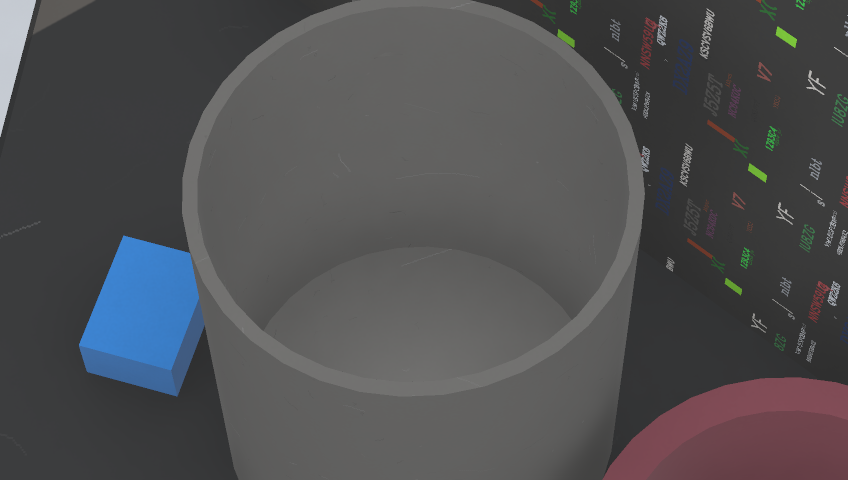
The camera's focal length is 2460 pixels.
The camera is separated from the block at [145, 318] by 573 mm.
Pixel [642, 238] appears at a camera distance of 590 mm.
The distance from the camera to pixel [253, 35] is 627 mm.
